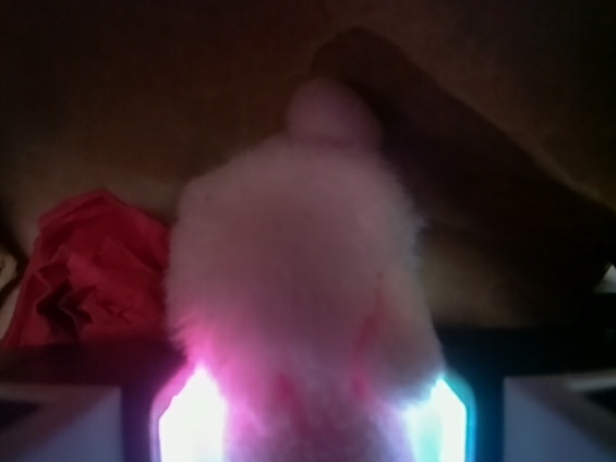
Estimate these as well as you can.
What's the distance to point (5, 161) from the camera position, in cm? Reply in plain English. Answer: The distance between the lens and point (5, 161) is 7.1 cm.
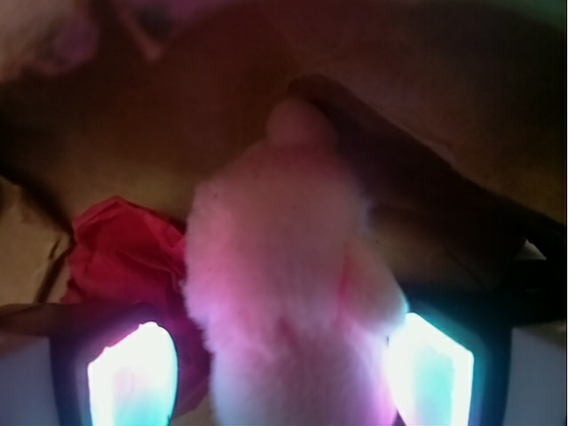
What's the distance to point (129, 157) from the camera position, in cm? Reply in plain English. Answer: The distance between the lens and point (129, 157) is 8.7 cm.
